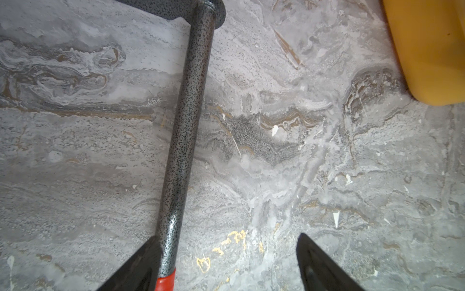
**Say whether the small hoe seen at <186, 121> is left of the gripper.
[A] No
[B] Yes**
B

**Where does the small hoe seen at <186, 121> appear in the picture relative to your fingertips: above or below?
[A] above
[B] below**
A

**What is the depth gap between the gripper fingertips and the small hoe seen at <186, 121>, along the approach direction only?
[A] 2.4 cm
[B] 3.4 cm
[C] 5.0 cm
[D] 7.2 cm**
D

